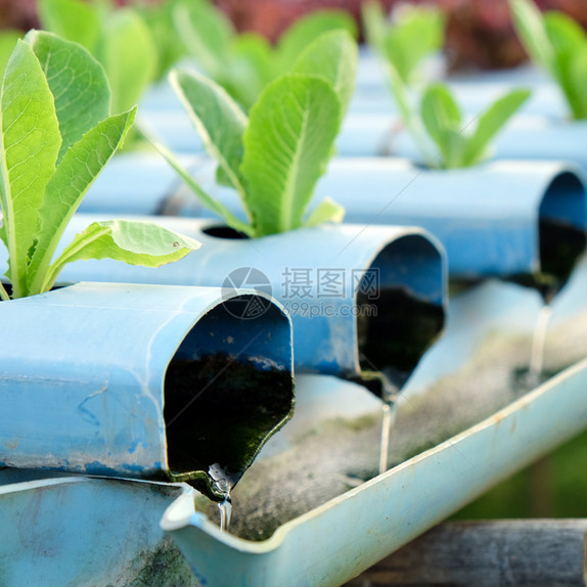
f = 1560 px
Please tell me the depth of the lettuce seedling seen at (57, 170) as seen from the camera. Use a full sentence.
Along the camera's viewing axis, the lettuce seedling seen at (57, 170) is 73.0 centimetres out.
